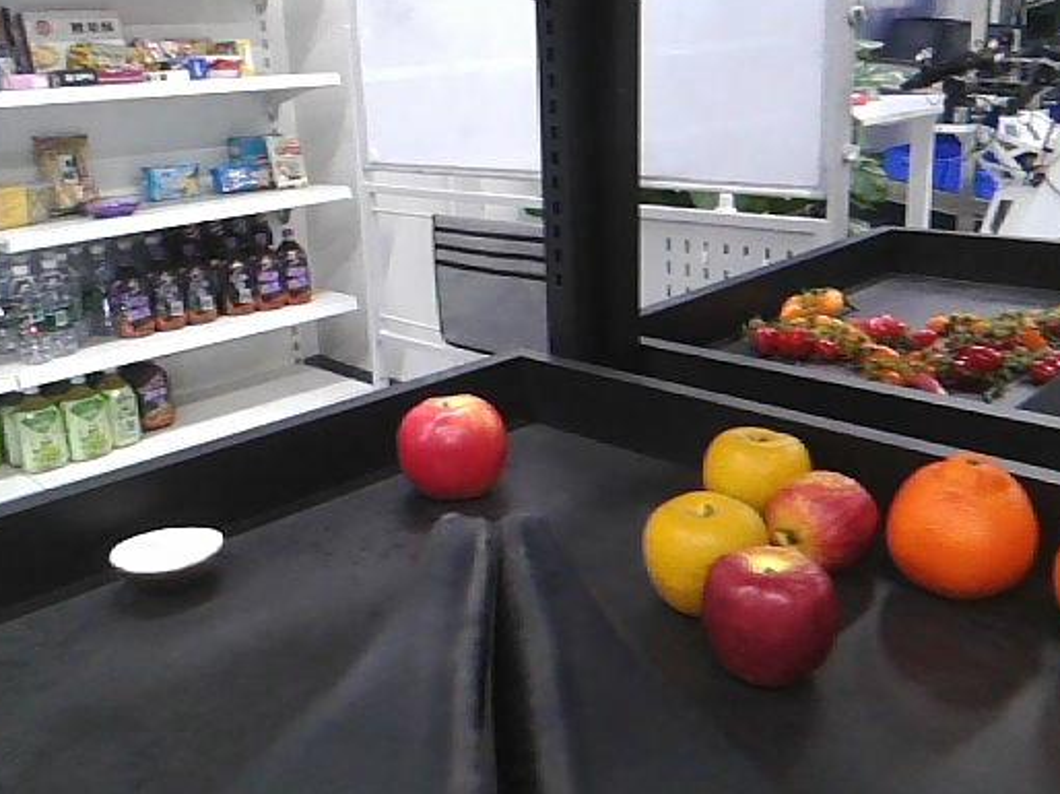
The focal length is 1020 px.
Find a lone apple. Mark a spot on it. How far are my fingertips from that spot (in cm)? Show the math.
Where the fingertips would meet: at (491, 592), depth ≈ 12.0 cm
Lone apple: at (450, 444), depth ≈ 84.9 cm
Forward = object depth - fingertip depth = 84.9 - 12.0 = 72.9 cm
Right of the fingertips ≈ -3.3 cm
Down from the fingertips ≈ 5.9 cm
Straight-line distance = √(forward² + right² + down²) = √(72.9² + (-3.3)² + 5.9²) = 73.2 cm
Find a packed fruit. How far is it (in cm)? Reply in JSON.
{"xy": [807, 522], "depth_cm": 71.7}
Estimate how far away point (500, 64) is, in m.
2.011
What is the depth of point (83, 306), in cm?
252.4
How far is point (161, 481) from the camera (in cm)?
81.6
